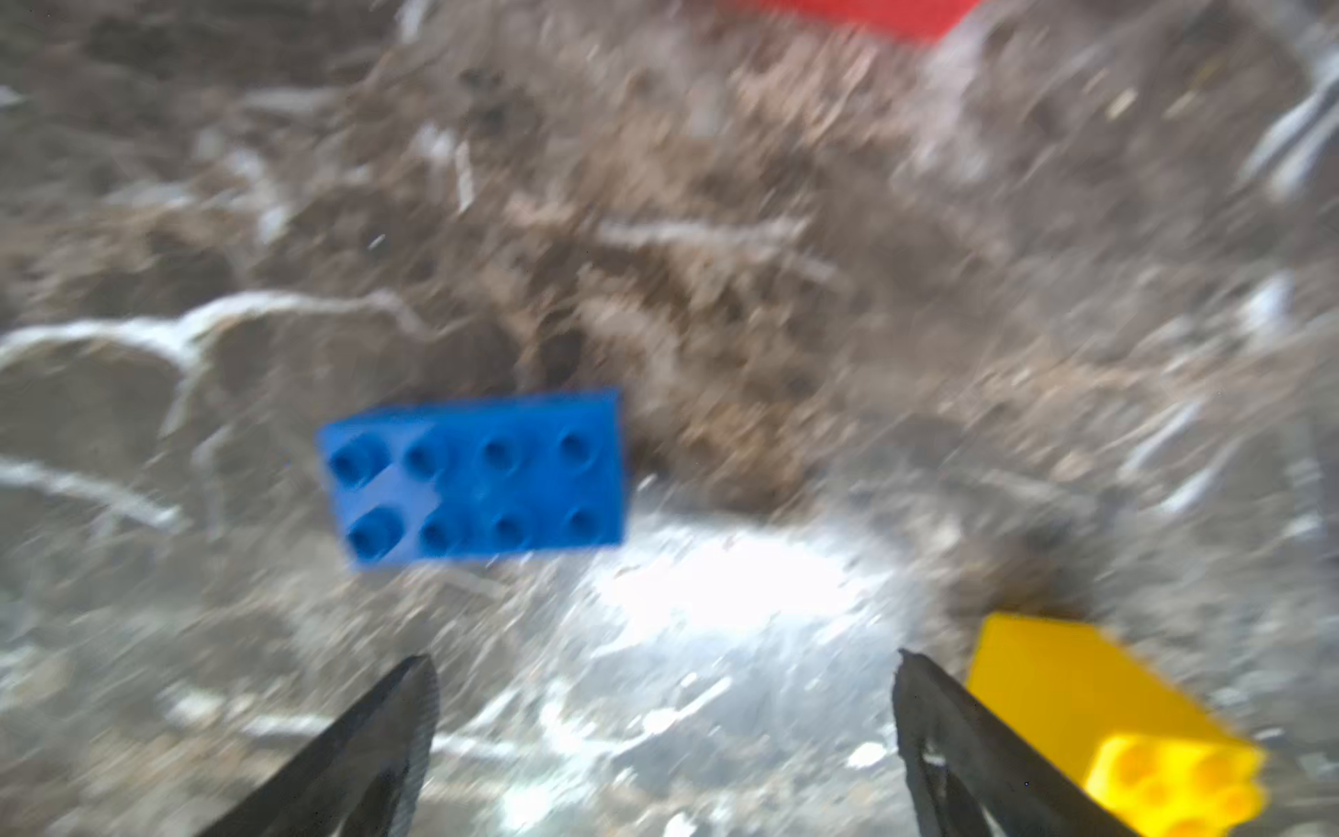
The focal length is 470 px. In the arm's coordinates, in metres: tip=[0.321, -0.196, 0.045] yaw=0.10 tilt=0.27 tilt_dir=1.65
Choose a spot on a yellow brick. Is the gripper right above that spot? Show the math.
Yellow brick: at (1127, 736)
Where the gripper would land: (664, 588)
Offset right in the image ≈ 0.094 m
Offset up in the image ≈ -0.010 m
Image right, in the arm's axes = (cos(yaw), sin(yaw)) = (cos(0.10), sin(0.10)) = (0.995, 0.100)
Image up, in the arm's axes = (-sin(yaw), cos(yaw)) = (-0.100, 0.995)
Move = offset right * image right + offset up * image up = 0.094 * (0.995, 0.100) + (-0.010) * (-0.100, 0.995) = (0.095, -0.001) m
Goal = tip + move = (0.321, -0.196) + (0.095, -0.001) = (0.416, -0.197) m
Length of the move = sqrt(0.095^2 + (-0.001)^2) = 0.095 m
Lined up (within 0.02 m)? 0.095 >= 0.02, so no
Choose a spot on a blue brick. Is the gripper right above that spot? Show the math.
Blue brick: at (467, 478)
Where the gripper would land: (664, 588)
Offset right in the image ≈ -0.041 m
Offset up in the image ≈ 0.037 m
Image right, in the arm's axes = (cos(yaw), sin(yaw)) = (cos(0.10), sin(0.10)) = (0.995, 0.100)
Image up, in the arm's axes = (-sin(yaw), cos(yaw)) = (-0.100, 0.995)
Move = offset right * image right + offset up * image up = -0.041 * (0.995, 0.100) + 0.037 * (-0.100, 0.995) = (-0.044, 0.033) m
Goal = tip + move = (0.321, -0.196) + (-0.044, 0.033) = (0.277, -0.163) m
Length of the move = sqrt((-0.044)^2 + 0.033^2) = 0.055 m
Lined up (within 0.02 m)? 0.055 >= 0.02, so no
